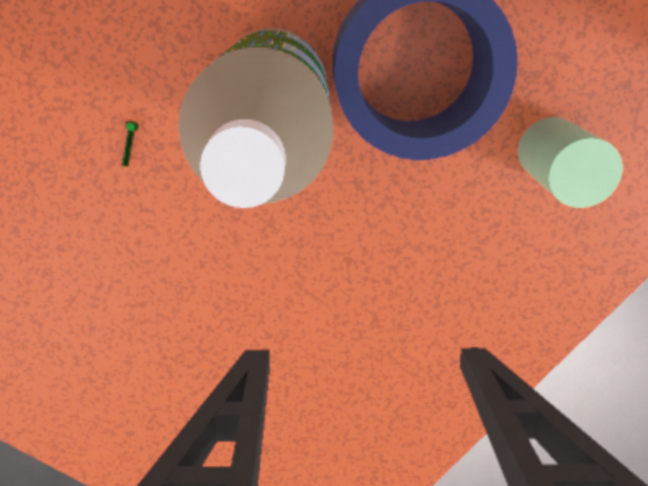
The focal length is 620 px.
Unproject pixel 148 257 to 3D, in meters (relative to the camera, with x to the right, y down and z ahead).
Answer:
(-0.127, 0.010, 0.441)

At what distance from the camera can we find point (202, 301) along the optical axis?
17.96 inches

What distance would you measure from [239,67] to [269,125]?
3.5 centimetres

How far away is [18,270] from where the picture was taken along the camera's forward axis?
0.44m

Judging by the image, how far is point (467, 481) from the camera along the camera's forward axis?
1561 mm

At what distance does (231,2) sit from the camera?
373 millimetres

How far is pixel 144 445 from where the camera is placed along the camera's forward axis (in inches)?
20.01

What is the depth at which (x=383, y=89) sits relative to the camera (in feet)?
1.30

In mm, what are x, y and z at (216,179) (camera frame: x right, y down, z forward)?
(-39, -23, 221)

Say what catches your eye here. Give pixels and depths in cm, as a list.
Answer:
- bottle (267, 100): 24.1 cm

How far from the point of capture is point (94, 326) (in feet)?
1.52

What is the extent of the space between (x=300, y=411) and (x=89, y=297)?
0.19 meters

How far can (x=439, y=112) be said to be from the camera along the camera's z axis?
15.89 inches

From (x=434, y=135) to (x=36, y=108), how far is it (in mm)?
257
